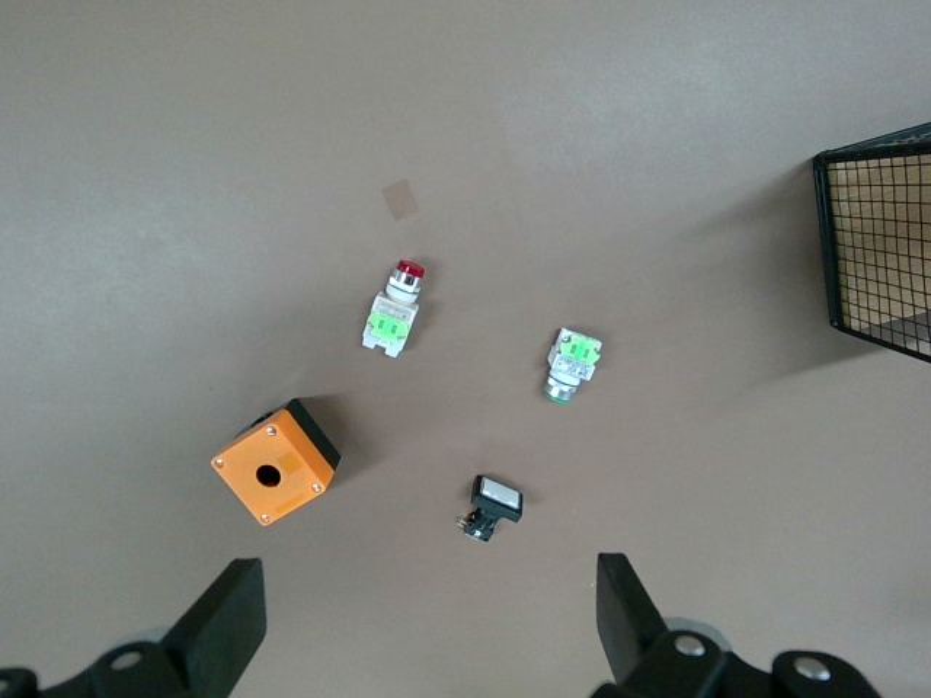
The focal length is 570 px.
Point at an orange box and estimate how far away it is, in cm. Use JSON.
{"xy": [280, 464], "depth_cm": 48.4}
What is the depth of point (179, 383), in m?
0.530
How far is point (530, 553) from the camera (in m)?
0.581
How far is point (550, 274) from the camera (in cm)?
50.0
